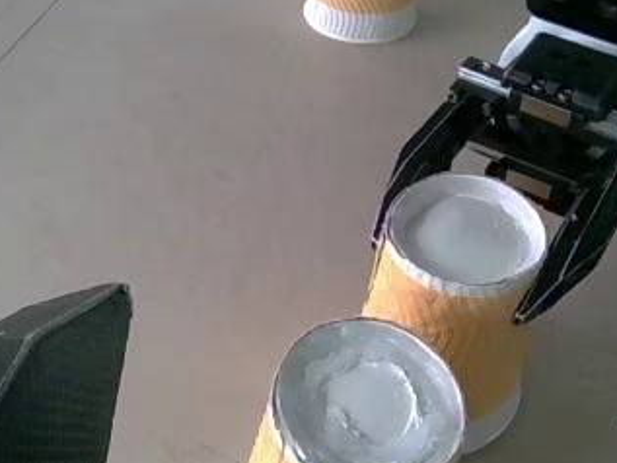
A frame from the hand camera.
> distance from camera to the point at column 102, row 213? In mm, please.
343 millimeters
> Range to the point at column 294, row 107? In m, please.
0.408 meters
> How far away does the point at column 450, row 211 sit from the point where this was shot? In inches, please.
9.6 inches
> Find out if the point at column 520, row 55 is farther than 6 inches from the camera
yes
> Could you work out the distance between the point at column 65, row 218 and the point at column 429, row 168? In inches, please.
6.4 inches
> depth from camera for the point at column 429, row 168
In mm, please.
274 millimeters
